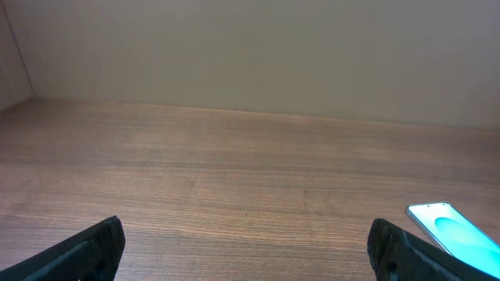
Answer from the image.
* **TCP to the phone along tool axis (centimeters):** 17.4
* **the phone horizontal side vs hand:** right
